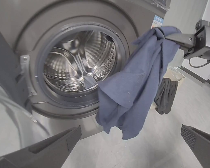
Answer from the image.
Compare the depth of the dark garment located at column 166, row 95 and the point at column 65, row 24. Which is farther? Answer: It's the dark garment located at column 166, row 95.
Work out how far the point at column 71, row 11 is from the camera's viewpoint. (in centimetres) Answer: Roughly 22.8 centimetres from the viewpoint.
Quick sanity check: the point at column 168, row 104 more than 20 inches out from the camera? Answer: yes
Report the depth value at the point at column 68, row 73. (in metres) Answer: Around 0.649 metres.
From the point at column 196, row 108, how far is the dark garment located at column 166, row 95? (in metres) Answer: Around 0.723 metres, point to point.
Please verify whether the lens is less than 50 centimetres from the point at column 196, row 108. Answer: no
